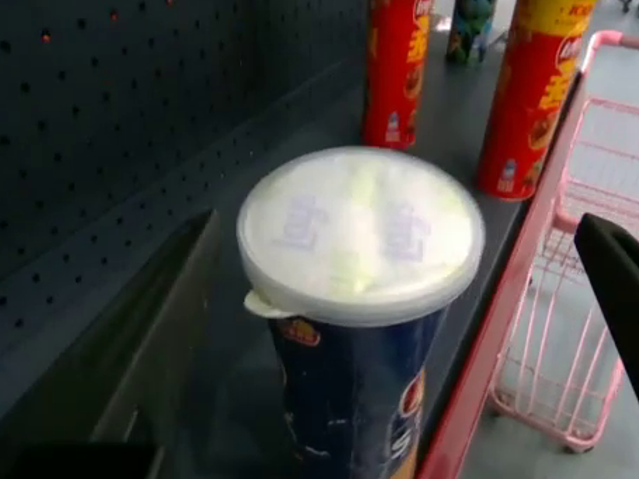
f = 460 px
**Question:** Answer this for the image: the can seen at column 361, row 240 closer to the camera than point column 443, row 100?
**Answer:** Yes.

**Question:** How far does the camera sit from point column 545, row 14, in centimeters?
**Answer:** 37.6 cm from the camera.

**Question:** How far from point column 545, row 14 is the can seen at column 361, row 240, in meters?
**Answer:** ~0.365 m

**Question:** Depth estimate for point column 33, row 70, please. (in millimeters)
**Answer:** Roughly 324 mm from the viewpoint.

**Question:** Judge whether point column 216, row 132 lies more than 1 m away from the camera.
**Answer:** No.

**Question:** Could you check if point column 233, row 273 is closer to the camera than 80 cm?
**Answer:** Yes.

